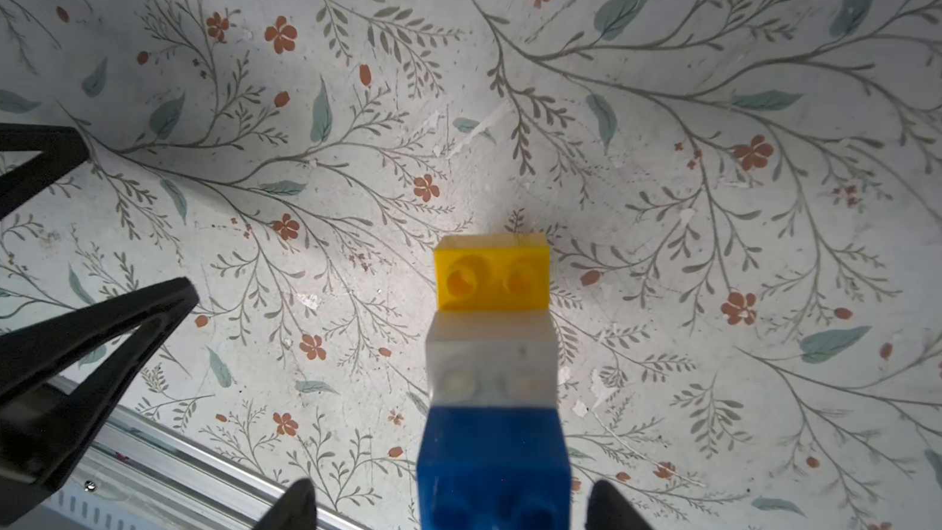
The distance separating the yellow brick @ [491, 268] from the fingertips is 5.5 centimeters.
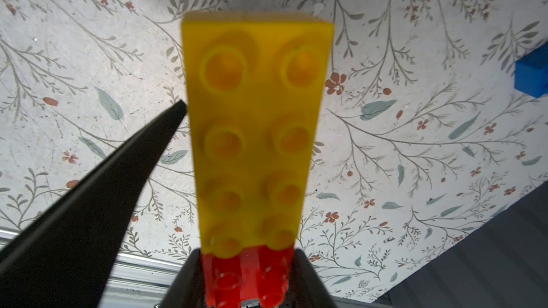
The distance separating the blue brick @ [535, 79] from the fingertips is 28.1 centimeters.
